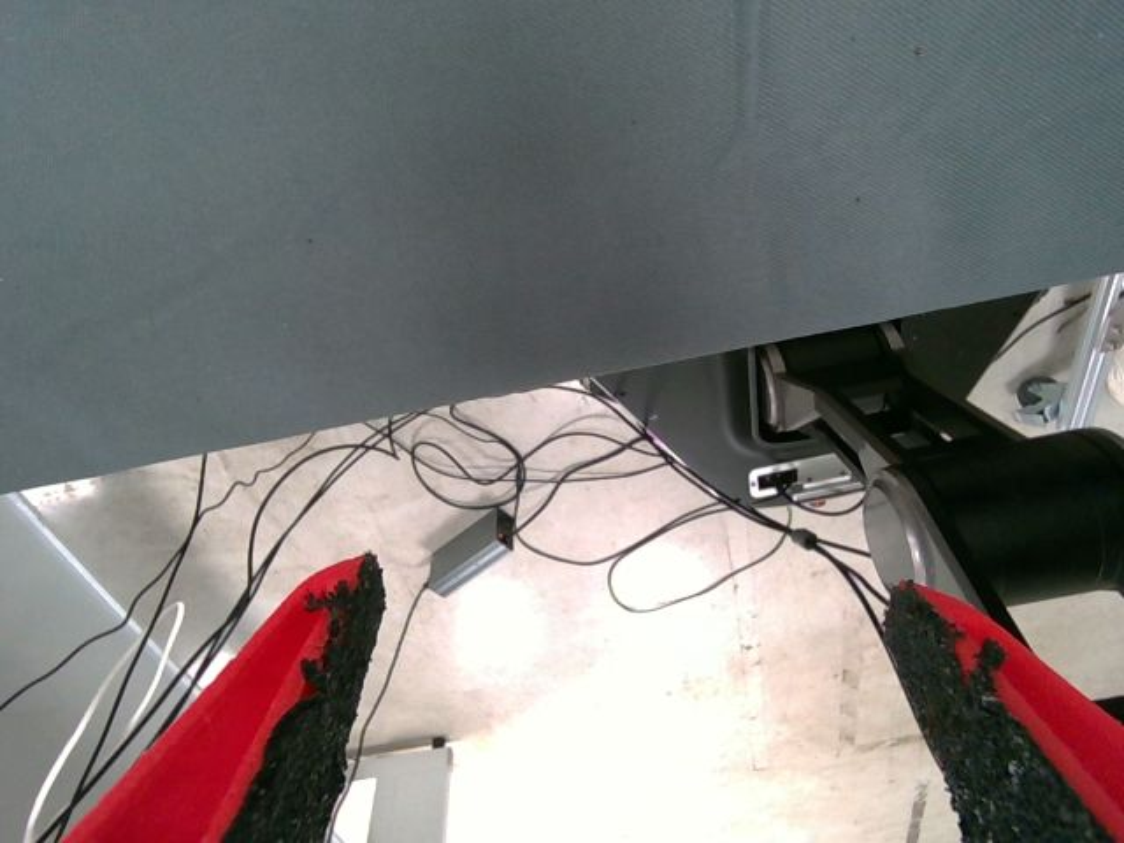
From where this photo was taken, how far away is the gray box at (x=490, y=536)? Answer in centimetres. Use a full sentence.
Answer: Looking through the camera, the gray box at (x=490, y=536) is about 142.5 cm away.
